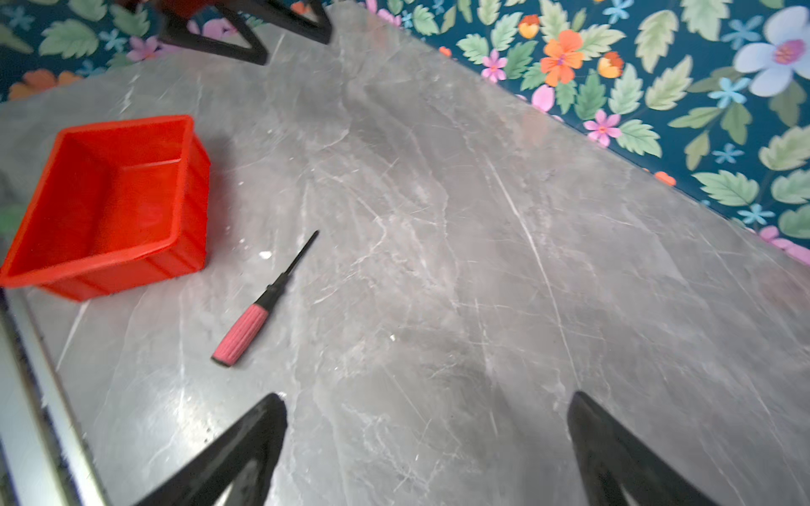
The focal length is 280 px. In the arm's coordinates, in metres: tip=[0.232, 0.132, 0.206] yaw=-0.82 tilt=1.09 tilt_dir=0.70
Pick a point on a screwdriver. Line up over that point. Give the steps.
Screwdriver: pixel (263, 302)
Where the gripper would land: (393, 449)
Error right in the image: about -0.147 m
Error up in the image: about 0.124 m
Image right, in the arm's axes = (cos(yaw), sin(yaw)) = (cos(-0.82), sin(-0.82)) = (0.682, -0.731)
Image up, in the arm's axes = (-sin(yaw), cos(yaw)) = (0.731, 0.682)
Move = error right * image right + error up * image up = -0.147 * (0.682, -0.731) + 0.124 * (0.731, 0.682) = (-0.010, 0.192) m
Goal = tip + move = (0.232, 0.132) + (-0.010, 0.192) = (0.222, 0.324) m
Distance to move = sqrt((-0.010)^2 + 0.192^2) = 0.192 m
Already lined up (within 0.02 m)? 0.192 >= 0.02, so no
